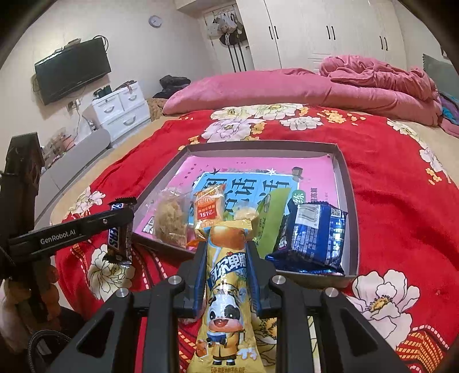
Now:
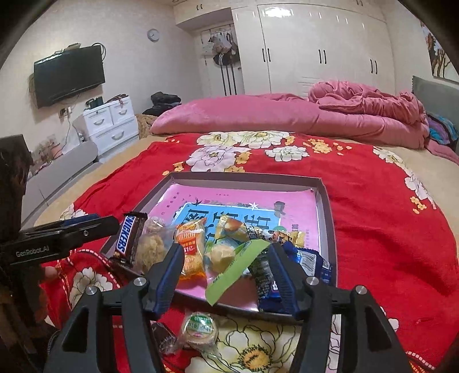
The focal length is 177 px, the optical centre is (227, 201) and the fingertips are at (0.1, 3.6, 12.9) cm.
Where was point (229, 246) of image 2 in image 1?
[250, 208]
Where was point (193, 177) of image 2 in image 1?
[209, 148]
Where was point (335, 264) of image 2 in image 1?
[356, 224]
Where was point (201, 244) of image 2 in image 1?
[221, 208]
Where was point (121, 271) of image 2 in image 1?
[140, 244]
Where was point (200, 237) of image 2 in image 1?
[220, 201]
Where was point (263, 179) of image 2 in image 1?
[279, 146]
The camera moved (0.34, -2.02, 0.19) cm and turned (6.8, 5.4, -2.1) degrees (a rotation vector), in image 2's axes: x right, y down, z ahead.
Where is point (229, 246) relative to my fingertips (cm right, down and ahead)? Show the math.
Same point in image 1: (250, 208)
Lens distortion: too large to triangulate
Depth by eye ≈ 19.3 cm
Right of the camera ≈ 0.2 cm
Down from the camera ≈ 5.1 cm
From the fingertips = (right, down, depth) − fingertips = (0.2, 5.1, 19.3) − (0.1, 3.6, 12.9) = (0.1, 1.5, 6.4) cm
Is that point where the fingertips would close? no
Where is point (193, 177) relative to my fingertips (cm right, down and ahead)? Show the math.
Same point in image 1: (209, 148)
Lens distortion: small
Without the rotation = (209, 148) rotated by (-6.8, -5.4, 2.1) degrees = (194, 169)
Shift in y = 169 − 177 = -8 px, too small to triangulate
Depth by eye ≈ 35.5 cm
Right of the camera ≈ -7.0 cm
Down from the camera ≈ -4.9 cm
From the fingertips = (right, down, depth) − fingertips = (-7.0, -4.9, 35.5) − (0.1, 3.6, 12.9) = (-7.1, -8.5, 22.6) cm
Is that point where the fingertips would close? no
